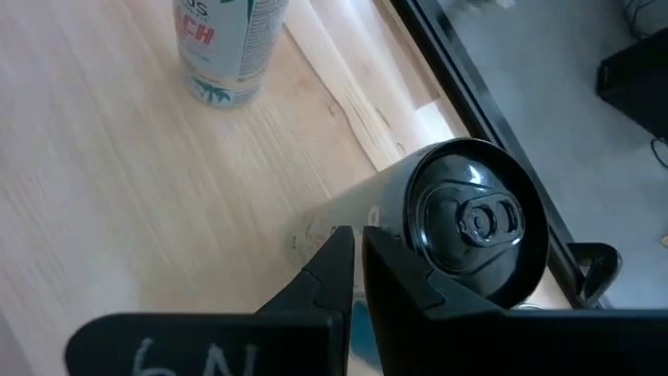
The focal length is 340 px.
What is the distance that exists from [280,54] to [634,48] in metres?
2.455

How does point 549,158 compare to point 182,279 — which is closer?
point 182,279

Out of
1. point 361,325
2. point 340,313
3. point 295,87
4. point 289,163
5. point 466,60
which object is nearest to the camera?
point 340,313

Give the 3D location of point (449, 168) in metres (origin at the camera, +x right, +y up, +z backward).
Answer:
(0.040, 0.006, -0.114)

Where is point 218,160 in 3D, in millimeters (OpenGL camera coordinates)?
(-78, 17, -235)

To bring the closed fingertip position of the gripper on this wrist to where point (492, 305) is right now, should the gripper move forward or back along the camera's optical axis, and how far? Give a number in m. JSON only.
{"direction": "back", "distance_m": 0.049}

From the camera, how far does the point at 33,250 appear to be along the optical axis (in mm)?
189

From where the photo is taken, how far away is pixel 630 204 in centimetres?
187.4

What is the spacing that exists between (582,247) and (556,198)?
153.1 centimetres

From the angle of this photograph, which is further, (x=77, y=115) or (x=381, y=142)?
(x=381, y=142)

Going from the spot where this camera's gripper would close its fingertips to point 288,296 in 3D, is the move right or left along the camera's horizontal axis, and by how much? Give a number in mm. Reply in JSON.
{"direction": "left", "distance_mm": 19}

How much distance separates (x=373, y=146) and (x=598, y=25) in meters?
2.607

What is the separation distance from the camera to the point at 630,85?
1854mm

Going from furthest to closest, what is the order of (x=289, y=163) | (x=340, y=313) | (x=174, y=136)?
1. (x=289, y=163)
2. (x=174, y=136)
3. (x=340, y=313)

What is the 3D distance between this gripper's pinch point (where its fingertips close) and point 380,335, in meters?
0.031

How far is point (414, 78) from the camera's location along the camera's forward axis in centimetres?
36.9

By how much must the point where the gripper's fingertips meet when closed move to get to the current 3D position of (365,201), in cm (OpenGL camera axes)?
(0.2, 1.3, -1.7)

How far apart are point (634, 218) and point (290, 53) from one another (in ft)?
7.605

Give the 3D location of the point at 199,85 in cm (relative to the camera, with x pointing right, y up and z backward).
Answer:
(-8.4, 6.4, -21.6)

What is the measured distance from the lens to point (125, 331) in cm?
3.5

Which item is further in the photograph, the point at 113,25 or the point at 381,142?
the point at 381,142

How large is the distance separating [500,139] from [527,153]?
1515mm

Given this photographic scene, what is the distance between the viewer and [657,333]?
0.116 ft

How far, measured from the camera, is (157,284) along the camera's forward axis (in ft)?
0.675

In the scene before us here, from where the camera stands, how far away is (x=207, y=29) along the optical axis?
16.2 centimetres

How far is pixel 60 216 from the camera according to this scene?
0.196 metres
